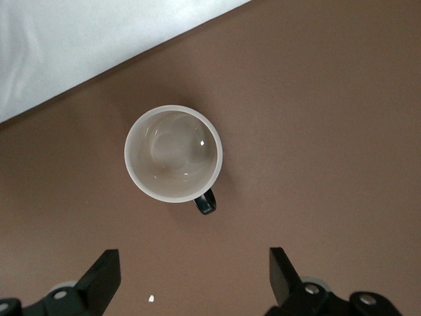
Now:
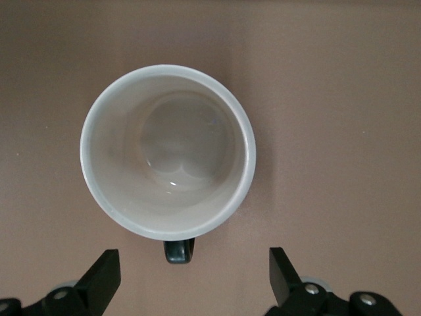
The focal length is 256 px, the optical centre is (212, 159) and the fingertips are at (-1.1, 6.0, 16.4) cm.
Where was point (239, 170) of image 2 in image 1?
[216, 149]
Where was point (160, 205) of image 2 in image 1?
[183, 185]
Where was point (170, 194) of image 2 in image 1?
[186, 181]
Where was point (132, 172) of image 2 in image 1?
[159, 176]
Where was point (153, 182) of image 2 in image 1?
[174, 178]
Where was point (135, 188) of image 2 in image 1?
[166, 183]
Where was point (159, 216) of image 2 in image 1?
[185, 190]
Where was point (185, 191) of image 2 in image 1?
[196, 174]
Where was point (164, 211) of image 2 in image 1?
[187, 187]
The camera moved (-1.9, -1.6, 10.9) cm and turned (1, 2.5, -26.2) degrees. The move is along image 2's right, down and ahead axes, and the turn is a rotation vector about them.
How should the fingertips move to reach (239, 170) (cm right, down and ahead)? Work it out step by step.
Match in image 1: (216, 149)
Lens distortion: small
Corrected for the turn = (216, 149) rotated by (-1, -2.5, 26.2) degrees = (208, 154)
Disparity in x = 208 − 239 = -31 px
Pixels from centre = 208 − 212 = -4 px
Depth = (focal length × move right − pixels from centre × move ahead) / disparity = (256 × (-1.9) − (-4) × 10.9) / (-31) = (-486.4 − (-43.6)) / (-31) = -442.8 / (-31) = 14.3 cm
Right of the camera = (x − centre x) × depth / focal length = (239 − 212) × 14.3 / 256 = 1.5 cm
Down from the camera = (y − centre y) × depth / focal length = (170 − 159) × 14.3 / 256 = 0.6 cm
From the fingertips = (right, down, depth) − fingertips = (1.5, 0.6, 14.3) − (-1.1, 6.0, 16.4) = (2.6, -5.4, -2.1) cm
Between the fingers? no
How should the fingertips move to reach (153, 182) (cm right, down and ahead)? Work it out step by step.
Match in image 1: (174, 178)
Lens distortion: small
Corrected for the turn = (174, 178) rotated by (-1, -2.5, 26.2) degrees = (157, 161)
Disparity in y = 161 − 182 = -21 px
Pixels from centre = 161 − 159 = 2 px
Depth = (focal length × move down − pixels from centre × move ahead) / disparity = (256 × (-1.6) − 2 × 10.9) / (-21) = (-409.6 − 21.8) / (-21) = -431.4 / (-21) = 20.5 cm
Right of the camera = (x − centre x) × depth / focal length = (153 − 212) × 20.5 / 256 = -4.7 cm
Down from the camera = (y − centre y) × depth / focal length = (182 − 159) × 20.5 / 256 = 1.8 cm
From the fingertips = (right, down, depth) − fingertips = (-4.7, 1.8, 20.5) − (-1.1, 6.0, 16.4) = (-3.6, -4.2, 4.1) cm
Between the fingers? no
